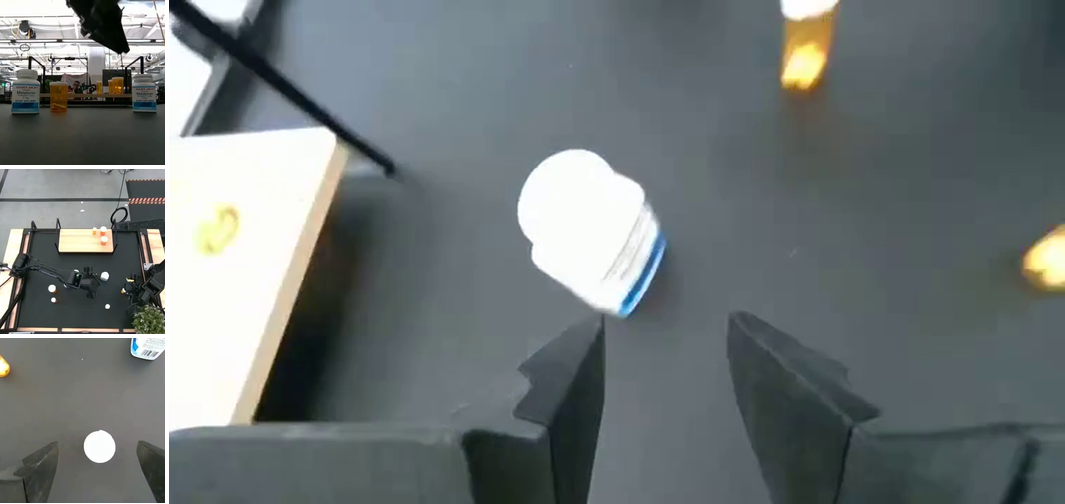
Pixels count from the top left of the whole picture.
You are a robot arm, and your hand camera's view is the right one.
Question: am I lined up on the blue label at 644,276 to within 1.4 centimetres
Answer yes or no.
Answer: no

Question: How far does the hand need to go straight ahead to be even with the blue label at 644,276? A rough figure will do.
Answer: ~11 centimetres

